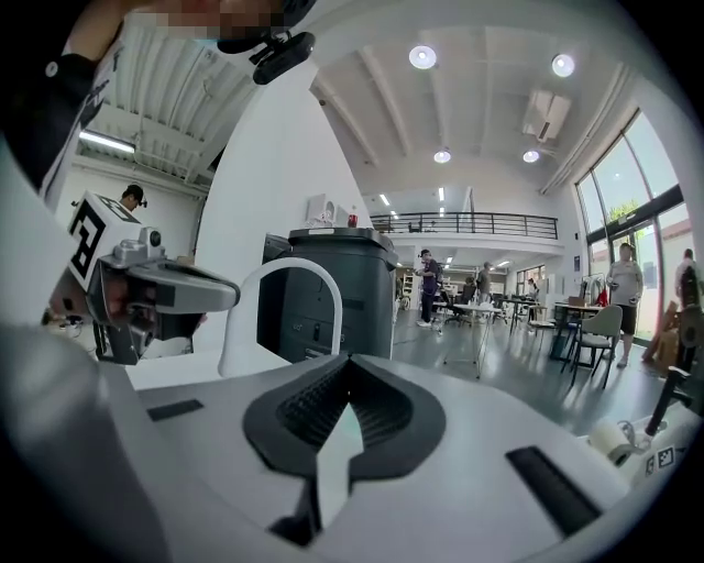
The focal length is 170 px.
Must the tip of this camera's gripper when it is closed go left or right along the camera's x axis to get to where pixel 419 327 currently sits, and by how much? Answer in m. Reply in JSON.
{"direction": "right", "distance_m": 1.429}

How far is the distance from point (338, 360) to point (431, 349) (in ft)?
8.12

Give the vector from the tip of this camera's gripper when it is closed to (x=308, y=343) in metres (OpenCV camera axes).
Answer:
(-0.198, 0.273, 0.646)

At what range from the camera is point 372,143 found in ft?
15.61

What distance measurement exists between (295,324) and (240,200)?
0.62 m

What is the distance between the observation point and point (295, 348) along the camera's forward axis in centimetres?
78.3

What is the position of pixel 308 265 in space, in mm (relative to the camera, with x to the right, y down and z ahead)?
(-70, -17, 268)

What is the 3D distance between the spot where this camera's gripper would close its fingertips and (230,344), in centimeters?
17.5

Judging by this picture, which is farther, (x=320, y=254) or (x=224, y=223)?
(x=320, y=254)

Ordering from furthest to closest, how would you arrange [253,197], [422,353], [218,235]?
[422,353] > [253,197] > [218,235]

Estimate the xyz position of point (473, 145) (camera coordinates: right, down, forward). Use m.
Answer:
(3.802, -4.054, 3.644)

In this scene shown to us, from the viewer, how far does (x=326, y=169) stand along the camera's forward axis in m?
2.30

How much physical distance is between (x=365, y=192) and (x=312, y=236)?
6344 mm

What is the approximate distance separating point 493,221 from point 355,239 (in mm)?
5817

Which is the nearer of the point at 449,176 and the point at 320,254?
the point at 320,254

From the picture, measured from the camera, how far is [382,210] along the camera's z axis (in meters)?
6.64

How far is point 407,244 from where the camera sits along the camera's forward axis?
5880 millimetres

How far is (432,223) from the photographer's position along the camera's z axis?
541.8 centimetres

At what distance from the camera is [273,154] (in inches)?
26.05

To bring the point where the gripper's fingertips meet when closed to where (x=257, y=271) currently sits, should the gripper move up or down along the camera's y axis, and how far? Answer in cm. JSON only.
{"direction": "up", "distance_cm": 6.0}

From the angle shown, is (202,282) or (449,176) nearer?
(202,282)

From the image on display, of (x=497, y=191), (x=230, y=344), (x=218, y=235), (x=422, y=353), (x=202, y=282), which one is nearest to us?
(x=202, y=282)

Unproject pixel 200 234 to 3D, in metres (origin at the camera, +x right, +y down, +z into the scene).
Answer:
(-0.623, -0.171, 0.538)

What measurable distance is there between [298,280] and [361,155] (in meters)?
6.26

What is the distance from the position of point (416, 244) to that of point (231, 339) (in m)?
6.17

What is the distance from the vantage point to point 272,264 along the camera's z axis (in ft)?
0.74

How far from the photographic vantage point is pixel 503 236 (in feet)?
13.04
